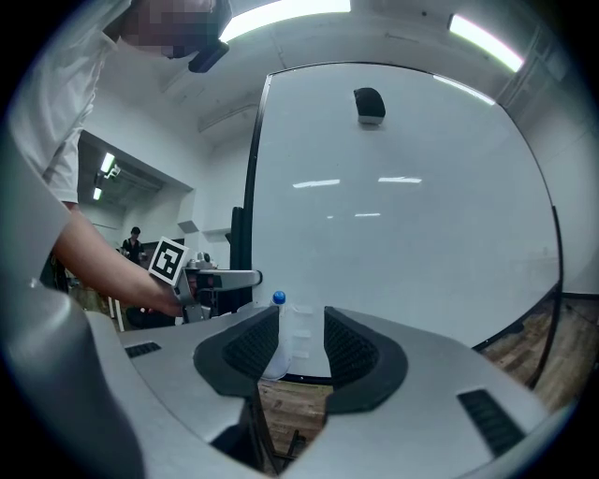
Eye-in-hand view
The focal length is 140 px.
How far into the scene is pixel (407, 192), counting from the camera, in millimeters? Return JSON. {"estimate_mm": 202}
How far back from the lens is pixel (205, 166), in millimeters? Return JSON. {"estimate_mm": 2044}
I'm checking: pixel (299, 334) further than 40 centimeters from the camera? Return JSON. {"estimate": false}
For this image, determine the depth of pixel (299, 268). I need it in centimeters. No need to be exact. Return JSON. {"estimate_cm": 22}
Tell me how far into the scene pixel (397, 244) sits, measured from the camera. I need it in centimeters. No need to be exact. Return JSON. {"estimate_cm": 20}
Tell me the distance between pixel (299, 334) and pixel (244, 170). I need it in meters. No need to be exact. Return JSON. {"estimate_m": 2.20}
